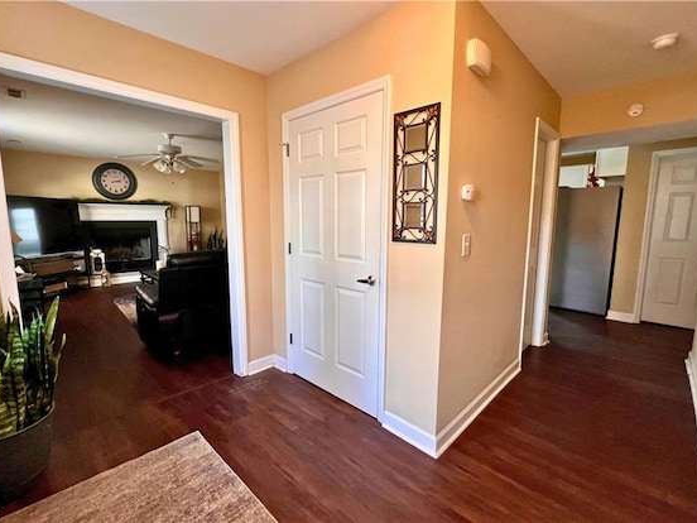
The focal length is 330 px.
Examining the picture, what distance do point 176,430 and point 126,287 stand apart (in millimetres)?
5072

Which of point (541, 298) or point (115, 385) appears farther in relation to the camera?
point (541, 298)

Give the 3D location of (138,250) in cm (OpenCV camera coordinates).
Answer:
(-427, -22, 663)

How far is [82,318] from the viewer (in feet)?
13.5

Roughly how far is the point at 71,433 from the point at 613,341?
4.66m

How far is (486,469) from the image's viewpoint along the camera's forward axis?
1.68 meters

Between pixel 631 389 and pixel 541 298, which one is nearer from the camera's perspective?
pixel 631 389

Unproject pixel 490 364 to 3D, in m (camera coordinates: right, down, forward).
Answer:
(1.01, 0.73, 2.30)

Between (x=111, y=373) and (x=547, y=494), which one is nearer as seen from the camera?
(x=547, y=494)

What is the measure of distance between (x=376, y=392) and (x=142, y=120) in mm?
3788

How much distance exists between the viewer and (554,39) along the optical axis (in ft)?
6.59

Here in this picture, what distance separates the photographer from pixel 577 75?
2.47m

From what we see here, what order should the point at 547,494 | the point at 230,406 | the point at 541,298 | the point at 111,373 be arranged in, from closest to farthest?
the point at 547,494, the point at 230,406, the point at 111,373, the point at 541,298

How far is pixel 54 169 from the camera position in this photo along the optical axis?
18.2 ft

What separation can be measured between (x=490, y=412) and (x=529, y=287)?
1.42 m

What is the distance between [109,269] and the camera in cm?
627

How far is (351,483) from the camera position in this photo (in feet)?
5.24

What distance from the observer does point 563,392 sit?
7.91ft

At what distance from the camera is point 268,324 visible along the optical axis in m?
2.80

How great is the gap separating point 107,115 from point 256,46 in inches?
93.8

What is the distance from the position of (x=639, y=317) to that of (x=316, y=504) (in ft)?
14.9

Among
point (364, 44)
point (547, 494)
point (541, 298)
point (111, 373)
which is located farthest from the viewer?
point (541, 298)

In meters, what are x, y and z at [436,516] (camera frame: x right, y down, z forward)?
(0.38, 1.11, 1.42)
